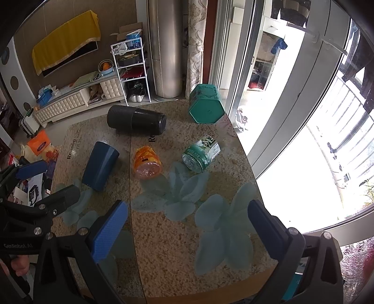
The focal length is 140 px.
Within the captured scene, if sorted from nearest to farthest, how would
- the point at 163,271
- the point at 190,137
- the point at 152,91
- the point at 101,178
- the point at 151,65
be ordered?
1. the point at 163,271
2. the point at 101,178
3. the point at 190,137
4. the point at 151,65
5. the point at 152,91

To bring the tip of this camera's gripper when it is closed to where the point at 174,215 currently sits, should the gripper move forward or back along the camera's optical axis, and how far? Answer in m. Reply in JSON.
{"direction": "forward", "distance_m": 0.178}

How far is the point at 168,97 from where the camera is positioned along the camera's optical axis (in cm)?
164.4

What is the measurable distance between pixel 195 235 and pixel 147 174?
0.584 feet

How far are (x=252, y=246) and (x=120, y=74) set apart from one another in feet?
6.082

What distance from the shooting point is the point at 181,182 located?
349 millimetres

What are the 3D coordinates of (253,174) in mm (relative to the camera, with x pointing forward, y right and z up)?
(363, 176, -42)

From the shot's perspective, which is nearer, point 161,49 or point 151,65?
point 161,49

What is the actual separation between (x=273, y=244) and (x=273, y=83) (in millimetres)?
2091

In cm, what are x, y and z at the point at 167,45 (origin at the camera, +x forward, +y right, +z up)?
(108.6, -20.8, 113.5)

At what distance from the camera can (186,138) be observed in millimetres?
417

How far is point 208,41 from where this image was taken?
3.486ft

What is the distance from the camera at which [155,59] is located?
48.95 inches

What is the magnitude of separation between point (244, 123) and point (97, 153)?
129.8cm

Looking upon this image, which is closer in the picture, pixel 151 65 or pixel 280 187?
pixel 280 187

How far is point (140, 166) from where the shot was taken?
0.300 m

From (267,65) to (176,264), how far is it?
2.053m

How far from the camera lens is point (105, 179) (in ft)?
1.055

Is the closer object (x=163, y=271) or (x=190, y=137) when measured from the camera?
(x=163, y=271)

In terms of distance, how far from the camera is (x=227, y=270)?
23.9 centimetres

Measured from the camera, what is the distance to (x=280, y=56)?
107.3 cm

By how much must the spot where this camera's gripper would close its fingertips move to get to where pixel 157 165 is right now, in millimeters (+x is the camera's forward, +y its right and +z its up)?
(190, -71, 22)

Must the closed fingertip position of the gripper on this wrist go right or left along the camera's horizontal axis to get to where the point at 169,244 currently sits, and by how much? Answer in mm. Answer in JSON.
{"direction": "left", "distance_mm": 43}

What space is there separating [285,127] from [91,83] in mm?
1975

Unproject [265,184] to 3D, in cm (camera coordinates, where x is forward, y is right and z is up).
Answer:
(90.6, 54.6, -17.9)

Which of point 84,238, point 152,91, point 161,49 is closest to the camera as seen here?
point 84,238

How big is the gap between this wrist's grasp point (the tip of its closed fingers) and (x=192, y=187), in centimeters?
21.6
